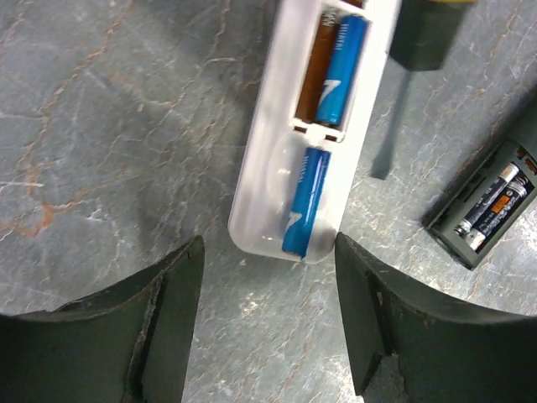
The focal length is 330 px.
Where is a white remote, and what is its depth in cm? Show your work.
Position in the image: (273, 168)
Opposite edges: (255, 109), (364, 136)
Size in the image = sqrt((364 - 255)**2 + (136 - 109)**2) = 112 px
Physical size ~ 4.8 cm
Depth = focal length * physical size / size in the image = 330 * 4.8 / 112 = 14.1 cm
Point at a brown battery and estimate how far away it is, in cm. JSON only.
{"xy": [318, 68], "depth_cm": 13.0}
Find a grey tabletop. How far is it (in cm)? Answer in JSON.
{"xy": [127, 126], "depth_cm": 13.8}
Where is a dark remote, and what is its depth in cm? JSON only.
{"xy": [461, 231], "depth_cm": 16.9}
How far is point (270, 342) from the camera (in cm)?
16.8
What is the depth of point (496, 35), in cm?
16.6
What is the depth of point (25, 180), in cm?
13.4
